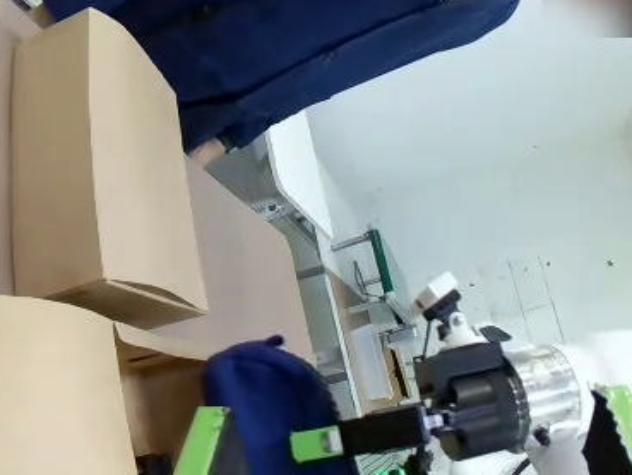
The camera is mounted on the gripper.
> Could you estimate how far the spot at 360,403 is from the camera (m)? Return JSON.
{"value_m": 2.17}
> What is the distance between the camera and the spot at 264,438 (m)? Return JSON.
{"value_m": 0.43}
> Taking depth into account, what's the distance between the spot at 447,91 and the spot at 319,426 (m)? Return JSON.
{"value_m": 2.89}
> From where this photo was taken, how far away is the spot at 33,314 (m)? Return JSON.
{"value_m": 0.33}
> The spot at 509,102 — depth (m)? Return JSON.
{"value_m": 3.20}
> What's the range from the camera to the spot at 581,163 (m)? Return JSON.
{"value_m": 3.50}
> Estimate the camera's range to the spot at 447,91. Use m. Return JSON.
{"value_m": 3.11}
